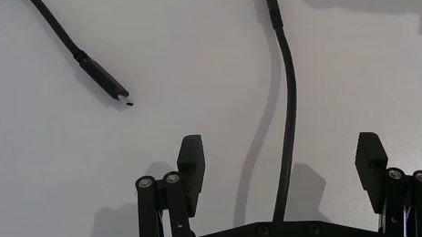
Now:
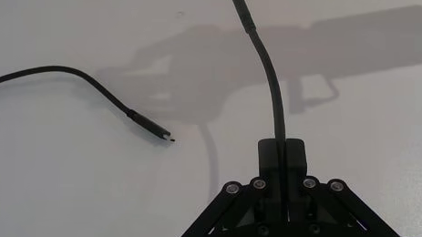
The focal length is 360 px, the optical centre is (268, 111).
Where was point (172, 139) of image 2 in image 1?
[130, 102]
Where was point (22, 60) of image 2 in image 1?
out of view
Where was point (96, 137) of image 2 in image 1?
[28, 78]
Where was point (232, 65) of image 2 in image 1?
[226, 15]
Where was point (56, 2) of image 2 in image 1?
out of view
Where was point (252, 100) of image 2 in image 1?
[242, 68]
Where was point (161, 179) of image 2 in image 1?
[106, 153]
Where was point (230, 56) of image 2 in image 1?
[225, 2]
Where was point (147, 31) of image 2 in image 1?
out of view
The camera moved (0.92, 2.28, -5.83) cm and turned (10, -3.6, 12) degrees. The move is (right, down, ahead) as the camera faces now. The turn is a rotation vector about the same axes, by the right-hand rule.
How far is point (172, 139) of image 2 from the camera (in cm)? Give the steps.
In image 1: (130, 102)
Lens distortion: small
Without the rotation = (130, 102) rotated by (-10, 3.6, -12) degrees = (161, 191)
Disparity in y = 191 - 139 = 52 px
Pixels from centre = 191 - 111 = 80 px
Depth = (focal length * move down - pixels from centre * move ahead) / disparity = (360 * 2.28 - 80 * (-5.83)) / 52 = (820.8 - (-466.4)) / 52 = 1287.2 / 52 = 24.8 cm
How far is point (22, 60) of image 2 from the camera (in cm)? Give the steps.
In image 1: out of view, so can't triangulate
Depth by eye ~ 28.7 cm
